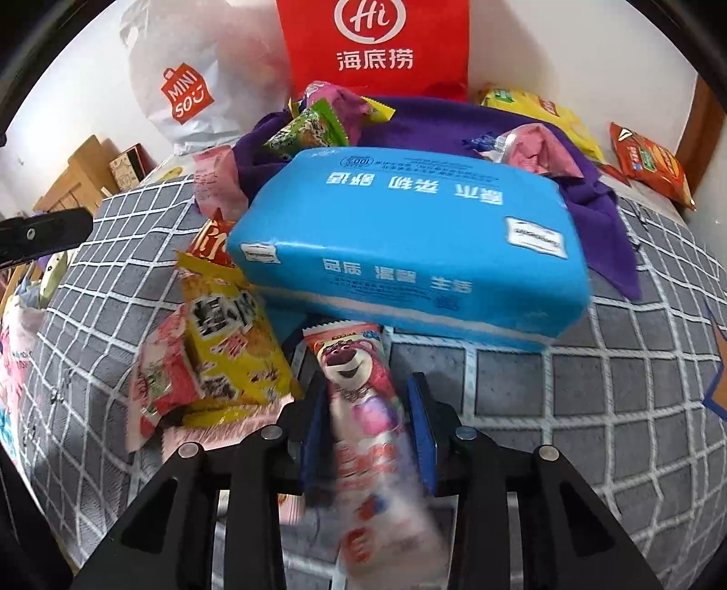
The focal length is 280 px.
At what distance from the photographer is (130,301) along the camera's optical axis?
0.172 m

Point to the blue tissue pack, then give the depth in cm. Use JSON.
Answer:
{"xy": [409, 245], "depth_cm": 9.6}

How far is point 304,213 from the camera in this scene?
0.359 feet

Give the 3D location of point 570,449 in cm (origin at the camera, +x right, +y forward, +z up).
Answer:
(9.8, 9.7, -6.8)

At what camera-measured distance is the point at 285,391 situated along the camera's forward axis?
11.4 centimetres

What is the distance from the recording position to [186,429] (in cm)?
10.7

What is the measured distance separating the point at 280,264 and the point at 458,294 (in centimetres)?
7.2

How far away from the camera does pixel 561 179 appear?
6.85 inches

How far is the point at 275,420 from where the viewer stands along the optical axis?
106mm

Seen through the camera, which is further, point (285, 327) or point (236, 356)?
point (285, 327)

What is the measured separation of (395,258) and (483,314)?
0.043 meters

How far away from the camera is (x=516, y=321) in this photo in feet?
0.337

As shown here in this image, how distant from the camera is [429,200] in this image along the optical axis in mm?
105

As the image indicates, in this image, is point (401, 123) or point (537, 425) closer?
point (537, 425)

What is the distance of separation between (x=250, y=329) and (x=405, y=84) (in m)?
0.330

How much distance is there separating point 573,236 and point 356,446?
0.120 meters

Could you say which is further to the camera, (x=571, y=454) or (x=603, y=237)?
(x=603, y=237)

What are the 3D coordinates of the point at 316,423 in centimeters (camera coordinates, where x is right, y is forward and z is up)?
(-1.7, 8.7, -3.8)

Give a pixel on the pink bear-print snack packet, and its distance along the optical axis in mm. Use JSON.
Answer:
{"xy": [364, 400], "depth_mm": 101}
